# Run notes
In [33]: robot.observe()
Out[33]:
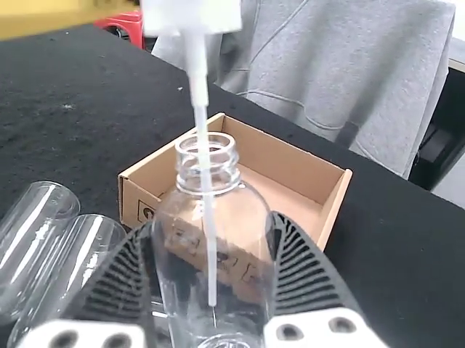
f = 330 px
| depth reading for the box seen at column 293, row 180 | 36 centimeters |
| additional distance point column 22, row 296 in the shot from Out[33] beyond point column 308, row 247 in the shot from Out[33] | 9 centimeters |
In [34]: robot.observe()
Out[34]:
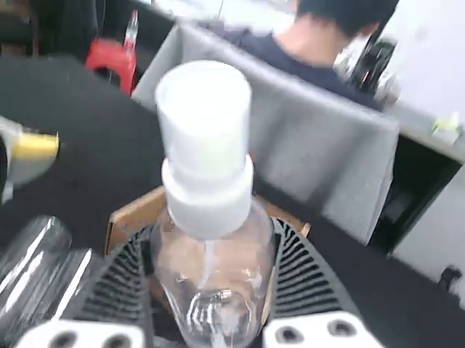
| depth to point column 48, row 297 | 23 centimeters |
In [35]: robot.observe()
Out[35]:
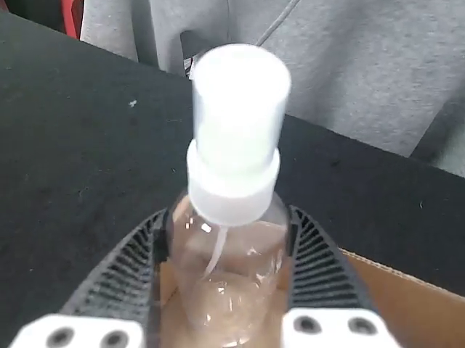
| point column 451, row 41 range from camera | 29 centimeters |
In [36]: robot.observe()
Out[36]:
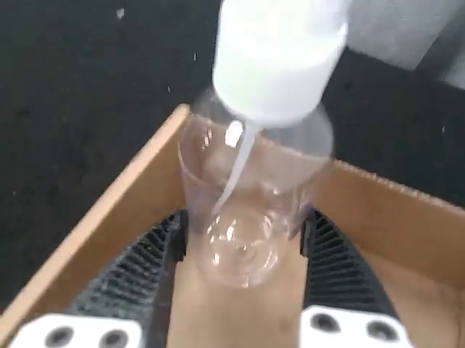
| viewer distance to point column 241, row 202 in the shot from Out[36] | 9 centimeters |
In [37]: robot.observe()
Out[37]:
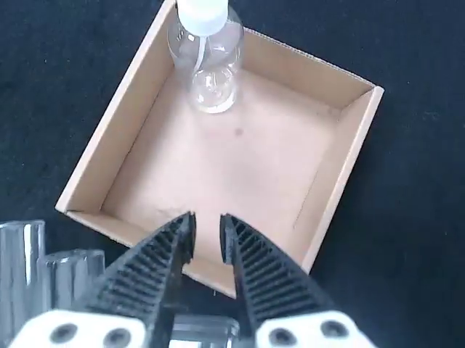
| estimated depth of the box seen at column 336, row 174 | 21 centimeters |
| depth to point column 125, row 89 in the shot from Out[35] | 34 centimeters |
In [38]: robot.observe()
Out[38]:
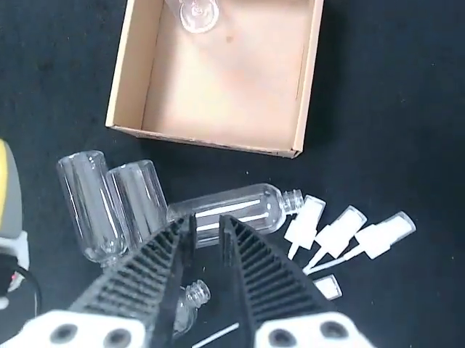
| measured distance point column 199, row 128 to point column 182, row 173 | 4 centimeters |
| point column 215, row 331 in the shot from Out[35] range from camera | 15 centimeters |
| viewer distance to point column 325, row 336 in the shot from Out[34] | 7 centimeters |
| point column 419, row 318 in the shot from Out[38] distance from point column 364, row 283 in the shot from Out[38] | 5 centimeters |
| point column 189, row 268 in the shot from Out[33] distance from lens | 12 centimeters |
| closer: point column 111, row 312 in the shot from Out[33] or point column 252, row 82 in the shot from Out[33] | Point column 111, row 312 in the shot from Out[33] |
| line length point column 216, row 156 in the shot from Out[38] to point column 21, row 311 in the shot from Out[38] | 25 centimeters |
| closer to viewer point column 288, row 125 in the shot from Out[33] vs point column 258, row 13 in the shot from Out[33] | Point column 288, row 125 in the shot from Out[33] |
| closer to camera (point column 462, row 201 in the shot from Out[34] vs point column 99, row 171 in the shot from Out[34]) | Point column 99, row 171 in the shot from Out[34] |
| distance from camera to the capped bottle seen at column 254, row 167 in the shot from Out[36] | 8 centimeters |
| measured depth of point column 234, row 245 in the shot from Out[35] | 11 centimeters |
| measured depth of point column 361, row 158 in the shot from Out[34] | 59 centimeters |
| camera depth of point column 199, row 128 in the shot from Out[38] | 30 centimeters |
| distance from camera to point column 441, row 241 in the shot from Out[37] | 25 centimeters |
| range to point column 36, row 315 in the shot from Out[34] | 22 centimeters |
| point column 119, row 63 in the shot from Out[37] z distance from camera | 28 centimeters |
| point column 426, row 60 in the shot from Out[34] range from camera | 136 centimeters |
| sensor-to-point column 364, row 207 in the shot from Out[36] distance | 14 centimeters |
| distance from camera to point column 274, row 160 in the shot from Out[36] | 8 centimeters |
